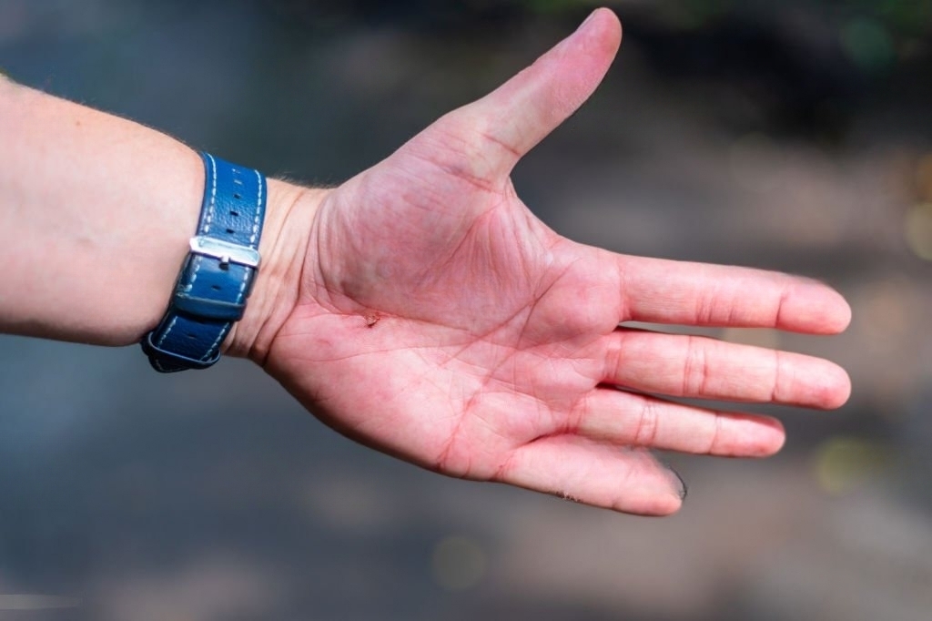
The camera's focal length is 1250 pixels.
Q: Work out how long the metal buckle at pixel (226, 250) is. I need it in inches. A rough figure will do.
A: 1 in, roughly.
Q: Need depth of the metal buckle at pixel (226, 250) from the camera. I need it in inches. A rough figure will do.
A: It's roughly 15 in from the lens.
Q: Find the distance between the blue leather watch strap at pixel (212, 270) and the camera. I need it in inches. A rough figure will do.
A: Depth: 15 in.
Q: What's the blue leather watch strap at pixel (212, 270)'s width in inches? A rough figure will do.
A: Around 1 in, I'd say.
